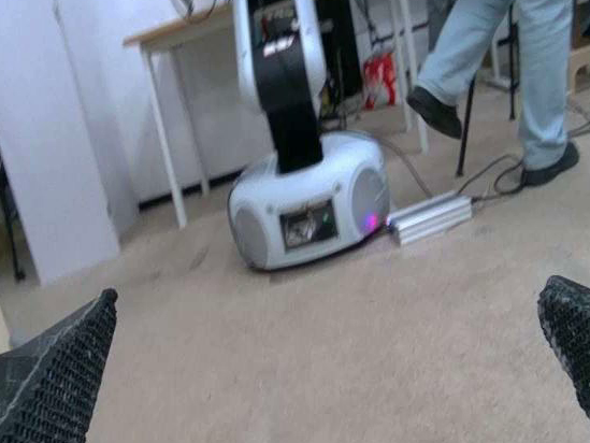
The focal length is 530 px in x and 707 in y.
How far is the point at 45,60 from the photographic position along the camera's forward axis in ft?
8.67

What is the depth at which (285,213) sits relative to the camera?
5.829ft

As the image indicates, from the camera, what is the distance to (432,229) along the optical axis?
155.9cm

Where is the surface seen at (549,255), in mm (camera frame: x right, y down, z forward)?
(612, 62, 1270)

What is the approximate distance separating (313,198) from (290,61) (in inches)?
13.99

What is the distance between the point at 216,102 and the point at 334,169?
155.6 centimetres

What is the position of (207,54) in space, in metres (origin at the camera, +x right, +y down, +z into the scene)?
(-0.508, -0.729, 3.105)

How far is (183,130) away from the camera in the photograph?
3117 millimetres

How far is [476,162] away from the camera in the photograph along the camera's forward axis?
2.11 metres

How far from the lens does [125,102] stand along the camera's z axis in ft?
10.16

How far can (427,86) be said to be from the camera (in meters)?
1.94

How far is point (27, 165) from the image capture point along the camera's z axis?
9.106ft

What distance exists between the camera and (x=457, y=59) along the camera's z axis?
1.88 meters

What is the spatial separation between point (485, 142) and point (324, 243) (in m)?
0.93

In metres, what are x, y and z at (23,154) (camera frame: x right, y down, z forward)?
(-1.443, -0.266, 2.776)
